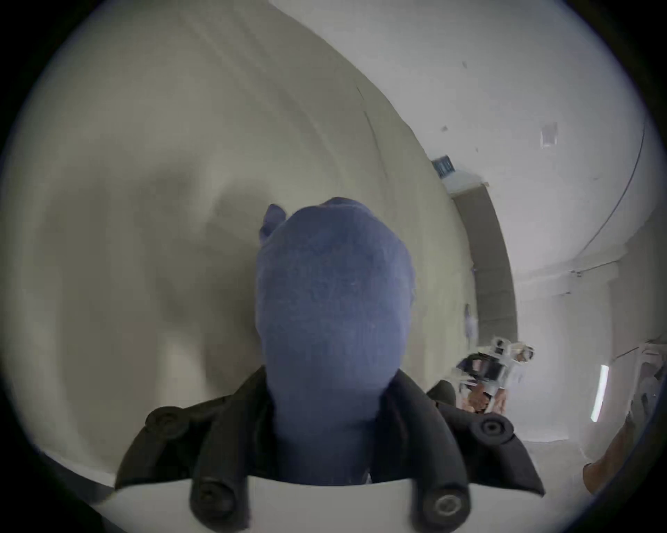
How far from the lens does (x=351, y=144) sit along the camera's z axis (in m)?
0.26

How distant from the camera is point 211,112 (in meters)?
0.11

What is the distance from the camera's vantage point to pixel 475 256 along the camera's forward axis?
1102 millimetres

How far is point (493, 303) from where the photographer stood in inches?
37.63

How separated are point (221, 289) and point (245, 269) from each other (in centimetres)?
2.2

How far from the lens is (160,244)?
0.09 metres

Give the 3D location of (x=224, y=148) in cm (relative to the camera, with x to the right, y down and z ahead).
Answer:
(-8.4, -9.1, 11.8)

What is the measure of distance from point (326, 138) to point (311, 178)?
8.1cm

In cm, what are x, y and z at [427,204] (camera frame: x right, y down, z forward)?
(27.9, -18.7, 52.9)

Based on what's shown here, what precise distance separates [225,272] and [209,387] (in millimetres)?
75

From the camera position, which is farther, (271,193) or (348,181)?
(348,181)

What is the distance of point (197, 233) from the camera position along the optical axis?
103 mm

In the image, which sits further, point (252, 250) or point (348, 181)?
point (348, 181)

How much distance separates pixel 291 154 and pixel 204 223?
0.356ft

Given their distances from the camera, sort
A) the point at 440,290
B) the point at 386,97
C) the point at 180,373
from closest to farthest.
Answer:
the point at 180,373 → the point at 440,290 → the point at 386,97

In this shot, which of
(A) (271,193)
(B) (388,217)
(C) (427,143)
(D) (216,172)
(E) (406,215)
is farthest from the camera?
(C) (427,143)

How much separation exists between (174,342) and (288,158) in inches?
6.78

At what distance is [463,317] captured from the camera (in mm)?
723

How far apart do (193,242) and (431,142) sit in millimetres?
1348

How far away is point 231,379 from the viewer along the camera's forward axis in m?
0.10

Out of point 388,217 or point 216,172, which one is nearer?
point 216,172

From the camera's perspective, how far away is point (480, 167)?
106.3cm

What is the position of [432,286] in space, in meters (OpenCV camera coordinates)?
(0.227, 0.044, 0.416)
